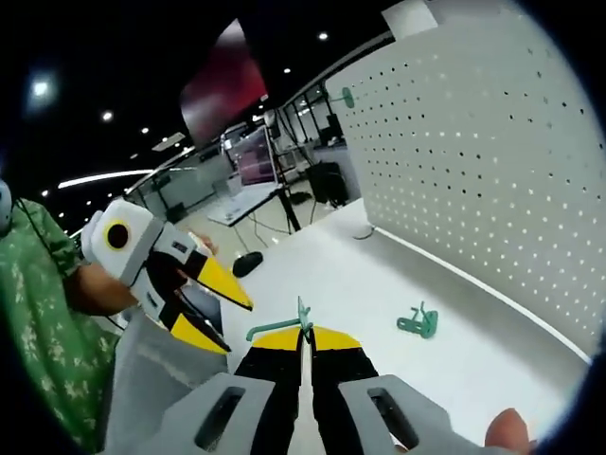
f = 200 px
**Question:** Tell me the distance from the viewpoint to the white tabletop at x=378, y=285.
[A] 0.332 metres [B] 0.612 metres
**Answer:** [A] 0.332 metres

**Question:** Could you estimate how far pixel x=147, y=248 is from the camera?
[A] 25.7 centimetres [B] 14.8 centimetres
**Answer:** [B] 14.8 centimetres

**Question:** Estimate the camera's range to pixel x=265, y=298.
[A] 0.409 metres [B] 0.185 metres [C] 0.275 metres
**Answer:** [A] 0.409 metres

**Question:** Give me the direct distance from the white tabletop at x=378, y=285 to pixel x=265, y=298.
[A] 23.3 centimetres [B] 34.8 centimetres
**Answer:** [A] 23.3 centimetres

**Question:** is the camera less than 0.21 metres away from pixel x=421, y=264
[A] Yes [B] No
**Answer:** [B] No

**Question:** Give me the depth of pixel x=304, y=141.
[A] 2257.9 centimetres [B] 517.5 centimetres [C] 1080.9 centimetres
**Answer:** [B] 517.5 centimetres

